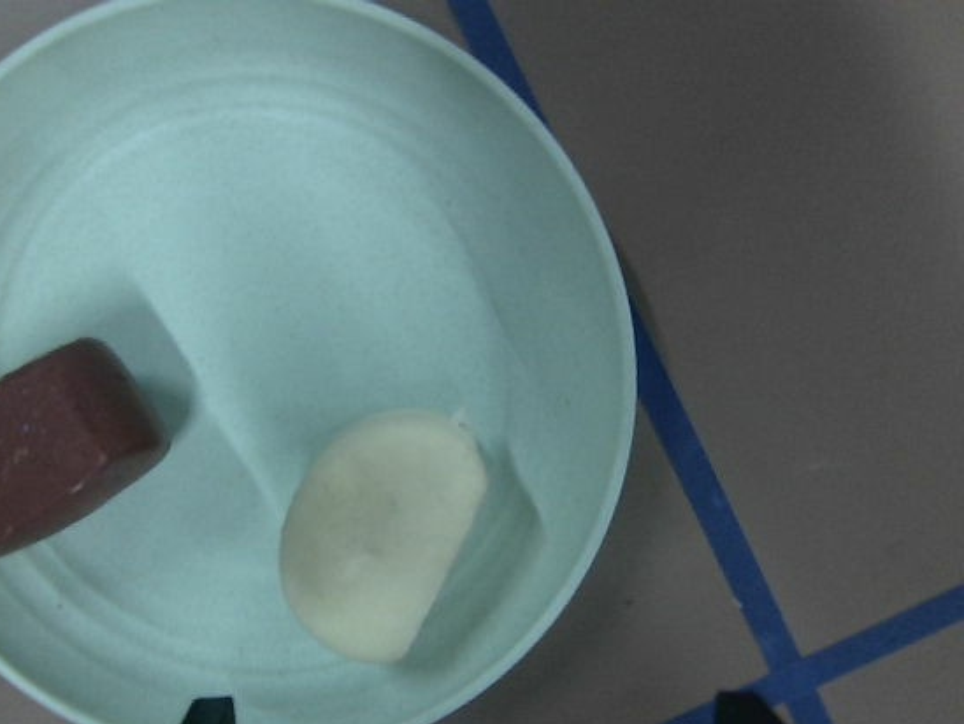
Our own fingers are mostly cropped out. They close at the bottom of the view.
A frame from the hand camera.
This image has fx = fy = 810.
From the hand camera, give the pale green plate at 306,215's vertical offset from the gripper centerline. Reply in plain English.

For the arm to point straight at the pale green plate at 306,215, its up/down shift in the gripper's own frame is 106mm up.

What is the remaining forward travel for the fingers to reach the pale green plate at 306,215? Reply in plain English.

Only counting the approach direction, the pale green plate at 306,215 is forward of the fingertip plane by 59mm.

Tell me if the pale green plate at 306,215 is further right than the fingers.

No.

